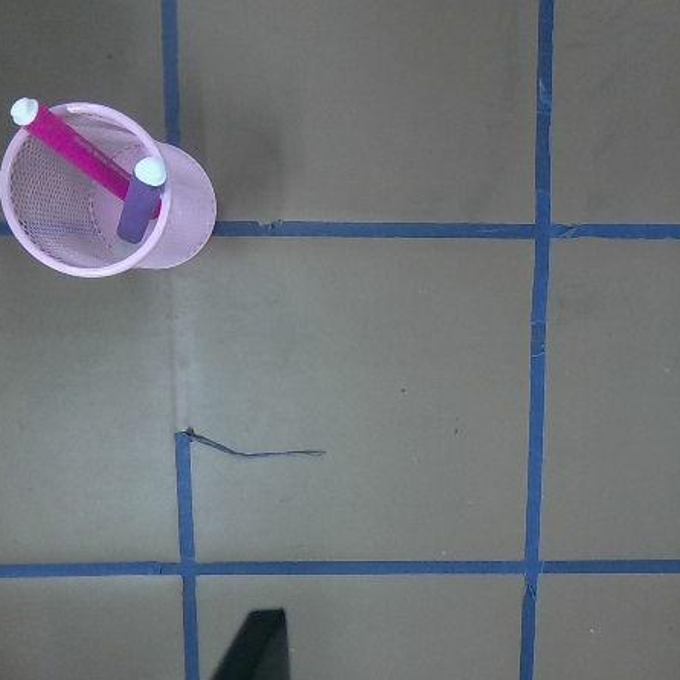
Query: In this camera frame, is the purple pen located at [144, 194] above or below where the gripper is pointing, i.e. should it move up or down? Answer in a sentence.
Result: In my own camera frame, to point at the purple pen located at [144, 194] I have to go up.
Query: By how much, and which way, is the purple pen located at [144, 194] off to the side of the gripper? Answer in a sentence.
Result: Seen from the wrist camera, the purple pen located at [144, 194] is offset from the fingertips by 6.7 inches left.
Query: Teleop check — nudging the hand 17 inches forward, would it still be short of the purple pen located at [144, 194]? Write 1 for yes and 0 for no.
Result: 0
